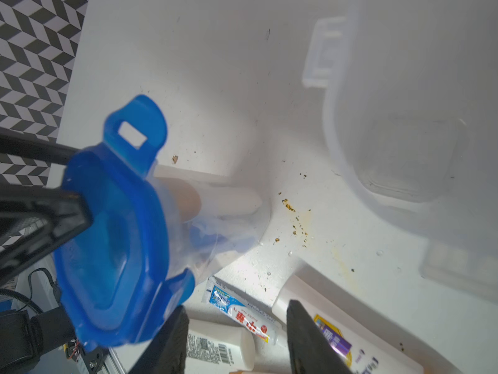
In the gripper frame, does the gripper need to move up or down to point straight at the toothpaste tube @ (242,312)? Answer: down
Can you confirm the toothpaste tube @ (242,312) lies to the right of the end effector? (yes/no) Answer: yes
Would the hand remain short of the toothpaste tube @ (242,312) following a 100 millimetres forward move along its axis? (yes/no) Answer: no
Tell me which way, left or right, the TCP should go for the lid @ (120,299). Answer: left
